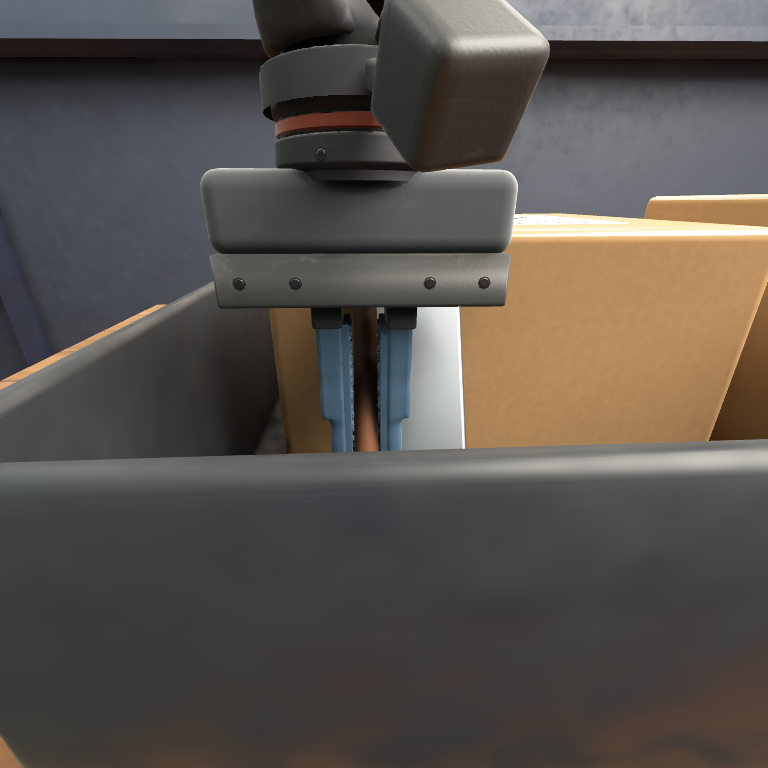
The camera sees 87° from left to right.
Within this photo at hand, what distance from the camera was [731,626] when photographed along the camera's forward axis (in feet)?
0.404

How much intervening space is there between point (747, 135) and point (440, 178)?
7.777 feet

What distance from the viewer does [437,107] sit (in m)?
0.071

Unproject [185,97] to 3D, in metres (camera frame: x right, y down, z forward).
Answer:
(-0.765, -1.105, 1.563)

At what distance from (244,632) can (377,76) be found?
0.142 meters

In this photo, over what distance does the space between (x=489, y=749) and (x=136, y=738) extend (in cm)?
12.1

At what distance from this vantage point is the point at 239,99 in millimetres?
1573

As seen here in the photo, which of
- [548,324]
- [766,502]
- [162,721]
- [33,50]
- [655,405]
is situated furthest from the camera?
[33,50]

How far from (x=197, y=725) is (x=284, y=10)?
221 mm

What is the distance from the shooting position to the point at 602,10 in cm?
150.8

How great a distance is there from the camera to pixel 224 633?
11.5cm

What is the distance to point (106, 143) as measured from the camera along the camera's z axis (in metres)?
1.614

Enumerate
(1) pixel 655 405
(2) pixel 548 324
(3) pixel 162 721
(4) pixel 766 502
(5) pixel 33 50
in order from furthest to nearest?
(5) pixel 33 50, (1) pixel 655 405, (2) pixel 548 324, (3) pixel 162 721, (4) pixel 766 502

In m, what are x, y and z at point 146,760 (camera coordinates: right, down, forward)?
(-0.082, 0.130, 0.140)

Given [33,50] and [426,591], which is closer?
[426,591]

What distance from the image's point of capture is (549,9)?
4.923 feet

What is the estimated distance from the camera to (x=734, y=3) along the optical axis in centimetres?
151.6

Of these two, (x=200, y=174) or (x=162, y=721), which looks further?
(x=200, y=174)

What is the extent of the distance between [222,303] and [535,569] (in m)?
0.137

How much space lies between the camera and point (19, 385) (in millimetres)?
144

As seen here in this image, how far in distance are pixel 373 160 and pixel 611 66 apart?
2.063 m

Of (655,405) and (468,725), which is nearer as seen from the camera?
(468,725)

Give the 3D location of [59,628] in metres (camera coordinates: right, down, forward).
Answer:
(-0.089, 0.067, 0.111)
